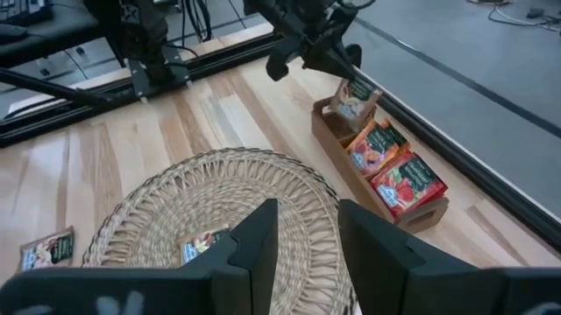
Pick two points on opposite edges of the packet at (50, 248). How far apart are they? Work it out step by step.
True size ≈ 7.9 cm
Edge pixels: (20, 252), (73, 246)
Size in pixels = √((73 - 20)² + (252 - 246)²) = 53 px
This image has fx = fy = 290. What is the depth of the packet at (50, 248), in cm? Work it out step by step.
Depth = focal length · true size / size in pixels = 290 · 7.9 / 53 = 43.2 cm
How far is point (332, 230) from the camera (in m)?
0.39
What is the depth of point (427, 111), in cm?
178.4
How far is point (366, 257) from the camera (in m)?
0.08
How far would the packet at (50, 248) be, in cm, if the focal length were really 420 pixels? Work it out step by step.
Depth = focal length · true size / size in pixels = 420 · 7.9 / 53 = 62.6 cm
